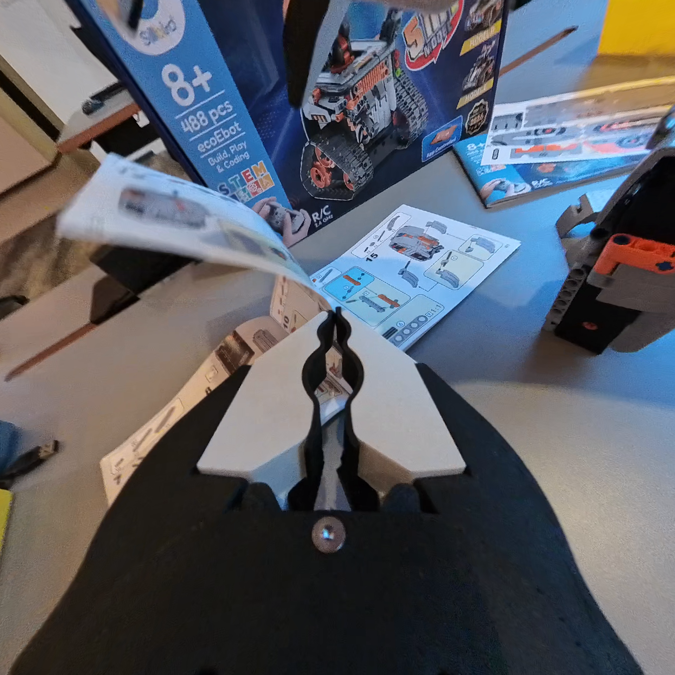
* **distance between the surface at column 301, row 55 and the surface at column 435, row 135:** 24.7 centimeters
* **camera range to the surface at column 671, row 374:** 15.1 centimeters
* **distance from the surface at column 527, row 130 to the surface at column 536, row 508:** 38.9 centimeters
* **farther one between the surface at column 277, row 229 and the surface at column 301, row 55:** the surface at column 277, row 229
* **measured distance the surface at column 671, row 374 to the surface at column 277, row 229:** 31.3 centimeters
